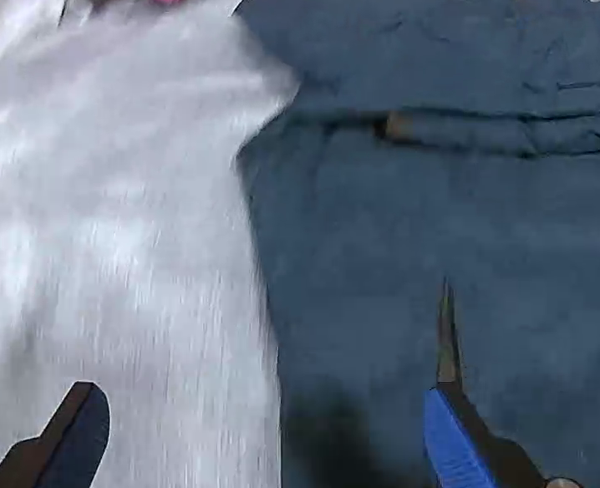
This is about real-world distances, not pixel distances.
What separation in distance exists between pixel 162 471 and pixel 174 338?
0.056 metres

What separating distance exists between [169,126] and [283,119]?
7.7cm

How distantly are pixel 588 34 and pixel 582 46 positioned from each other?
0.020m

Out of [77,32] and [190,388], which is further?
[77,32]

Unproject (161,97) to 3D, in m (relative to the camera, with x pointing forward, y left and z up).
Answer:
(0.326, 0.091, 0.099)

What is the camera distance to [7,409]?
179mm

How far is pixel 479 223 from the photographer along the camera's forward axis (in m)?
0.223

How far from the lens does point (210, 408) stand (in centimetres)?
18.2

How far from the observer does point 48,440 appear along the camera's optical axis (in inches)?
3.21

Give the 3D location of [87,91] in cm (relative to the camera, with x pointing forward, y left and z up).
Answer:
(33.5, 15.1, 11.1)

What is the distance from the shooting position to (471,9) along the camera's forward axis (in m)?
0.307

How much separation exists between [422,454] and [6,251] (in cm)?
21.9

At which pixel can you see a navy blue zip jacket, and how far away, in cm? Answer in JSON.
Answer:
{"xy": [554, 226], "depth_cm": 22.3}

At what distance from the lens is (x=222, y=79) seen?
34.0cm

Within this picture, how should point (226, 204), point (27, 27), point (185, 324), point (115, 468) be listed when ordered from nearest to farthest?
point (115, 468) < point (185, 324) < point (226, 204) < point (27, 27)

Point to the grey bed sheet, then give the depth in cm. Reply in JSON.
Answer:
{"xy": [11, 226], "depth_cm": 24.8}

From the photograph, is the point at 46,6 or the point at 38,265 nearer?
the point at 38,265

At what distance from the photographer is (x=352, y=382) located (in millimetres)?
177

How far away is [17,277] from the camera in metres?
0.224
